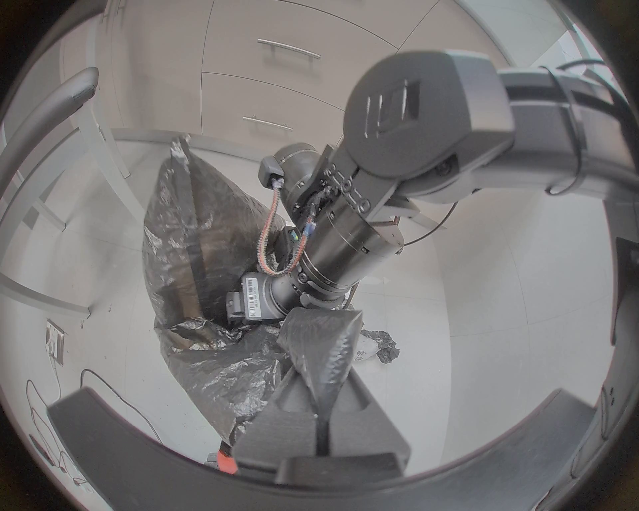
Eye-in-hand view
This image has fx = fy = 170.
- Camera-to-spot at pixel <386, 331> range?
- 582 millimetres, roughly.
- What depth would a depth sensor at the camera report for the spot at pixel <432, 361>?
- Estimated at 613 millimetres.
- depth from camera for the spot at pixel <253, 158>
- I'd say 590 millimetres.
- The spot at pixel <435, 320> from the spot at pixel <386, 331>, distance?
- Looks like 329 millimetres.
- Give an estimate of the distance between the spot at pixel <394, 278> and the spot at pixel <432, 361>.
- Somewhere around 428 millimetres.
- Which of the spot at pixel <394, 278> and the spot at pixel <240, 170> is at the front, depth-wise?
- That would be the spot at pixel <240, 170>.
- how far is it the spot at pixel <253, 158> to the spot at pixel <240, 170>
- About 76 millimetres, straight-line.
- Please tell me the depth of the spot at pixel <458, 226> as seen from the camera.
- Close to 774 millimetres.
